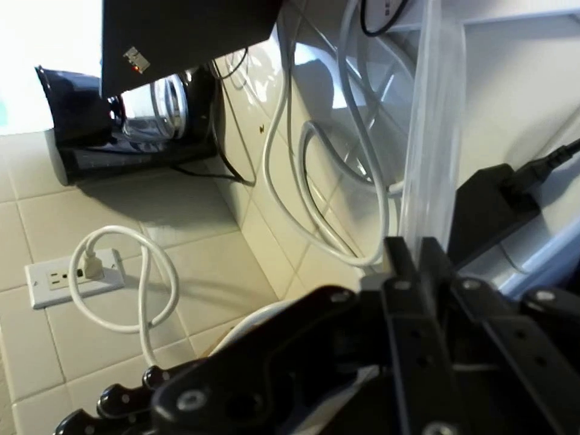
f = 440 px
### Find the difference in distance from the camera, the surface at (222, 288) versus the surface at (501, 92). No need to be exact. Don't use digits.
Three hundred eighty-one millimetres.

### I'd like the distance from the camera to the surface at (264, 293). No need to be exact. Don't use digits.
Seven hundred twelve millimetres.

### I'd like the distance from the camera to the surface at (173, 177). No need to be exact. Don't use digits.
Eight hundred nine millimetres.

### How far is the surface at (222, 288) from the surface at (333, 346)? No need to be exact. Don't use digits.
Five hundred ninety-four millimetres.

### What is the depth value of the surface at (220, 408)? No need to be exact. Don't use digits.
Eighty-four millimetres.

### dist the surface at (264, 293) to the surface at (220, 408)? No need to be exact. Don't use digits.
Six hundred thirty-four millimetres.

